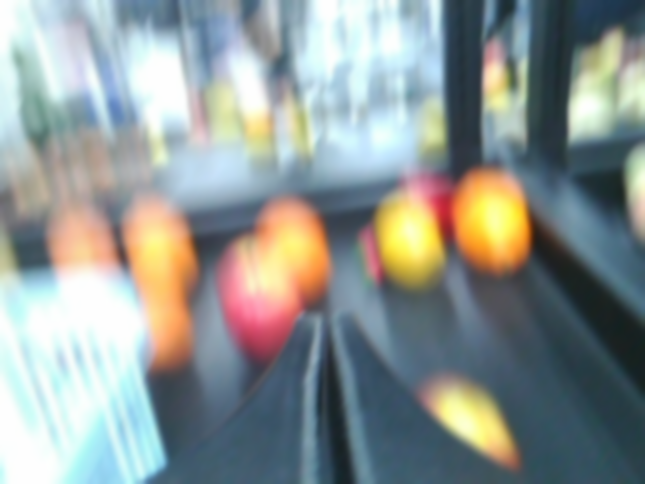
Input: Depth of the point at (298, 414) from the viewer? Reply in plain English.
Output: It's roughly 76 mm from the lens.
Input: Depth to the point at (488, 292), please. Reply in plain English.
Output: I'd estimate 574 mm.
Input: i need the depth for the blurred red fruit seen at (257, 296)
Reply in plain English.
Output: 544 mm from the camera.
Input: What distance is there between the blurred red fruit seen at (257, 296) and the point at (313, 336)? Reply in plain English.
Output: Just about 449 mm.
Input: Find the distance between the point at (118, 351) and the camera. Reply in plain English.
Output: Somewhere near 372 mm.
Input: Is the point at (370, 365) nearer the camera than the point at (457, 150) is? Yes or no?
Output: Yes
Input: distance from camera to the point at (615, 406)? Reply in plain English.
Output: It's 411 mm away.
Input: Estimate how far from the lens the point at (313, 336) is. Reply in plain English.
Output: 103 mm from the camera.
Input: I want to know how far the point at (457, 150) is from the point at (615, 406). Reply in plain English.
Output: About 512 mm.
